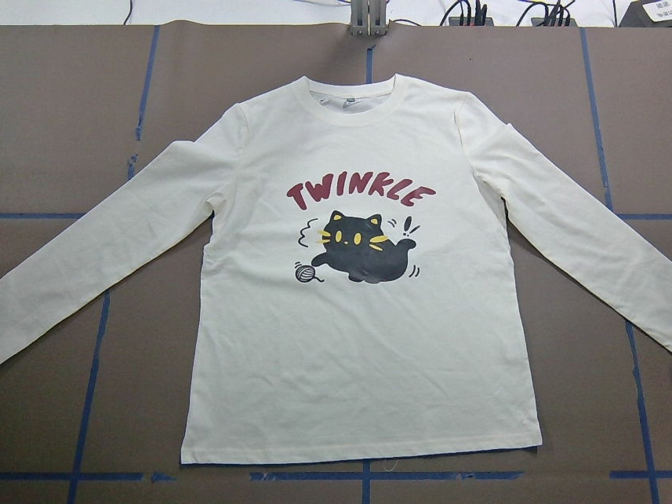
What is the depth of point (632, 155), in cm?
94.5
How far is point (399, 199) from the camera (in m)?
0.91
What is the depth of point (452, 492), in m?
0.76
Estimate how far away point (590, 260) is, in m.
0.88
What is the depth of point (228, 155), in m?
0.93
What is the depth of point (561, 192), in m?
0.92
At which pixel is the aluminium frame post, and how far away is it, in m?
(368, 18), 0.990 m
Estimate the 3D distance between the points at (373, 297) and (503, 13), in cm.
75.8
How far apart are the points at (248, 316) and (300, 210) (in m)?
0.20
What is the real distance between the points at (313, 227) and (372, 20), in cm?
41.1
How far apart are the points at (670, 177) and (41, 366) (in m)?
1.05
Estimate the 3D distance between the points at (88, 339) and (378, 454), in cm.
46.5
